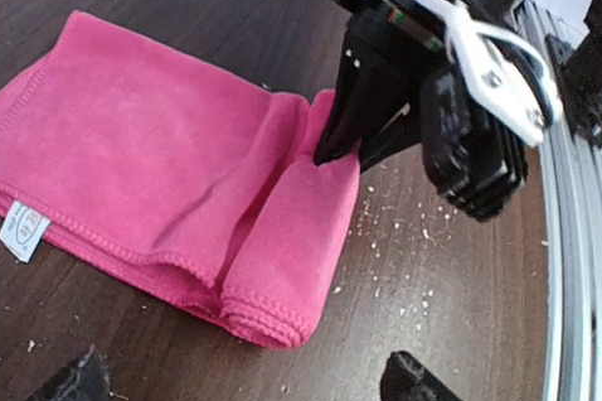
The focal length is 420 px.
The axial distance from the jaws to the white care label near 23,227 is 0.10 meters.
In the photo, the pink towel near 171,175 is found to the left of the gripper.
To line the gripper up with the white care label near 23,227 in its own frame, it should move 0.11 meters left and 0.03 meters down.
